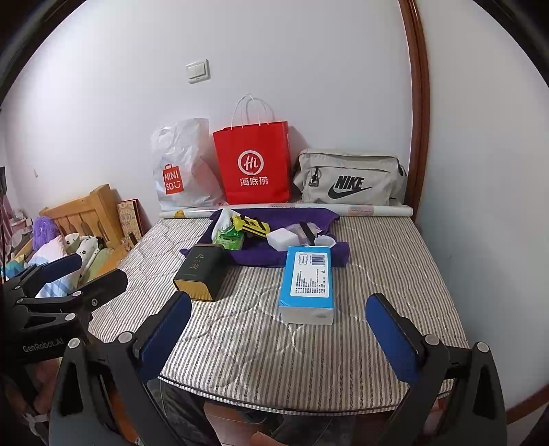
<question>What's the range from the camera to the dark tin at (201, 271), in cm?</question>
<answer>39.6 centimeters.</answer>
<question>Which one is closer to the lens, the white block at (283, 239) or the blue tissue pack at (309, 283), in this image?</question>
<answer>The blue tissue pack.</answer>
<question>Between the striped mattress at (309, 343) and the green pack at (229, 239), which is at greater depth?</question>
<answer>The green pack.</answer>
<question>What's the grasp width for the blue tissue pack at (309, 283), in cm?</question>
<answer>8.9 centimeters.</answer>
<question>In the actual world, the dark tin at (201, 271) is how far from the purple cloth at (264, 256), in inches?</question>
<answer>5.7 inches.</answer>
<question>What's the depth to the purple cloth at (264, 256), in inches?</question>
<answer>18.5 inches.</answer>
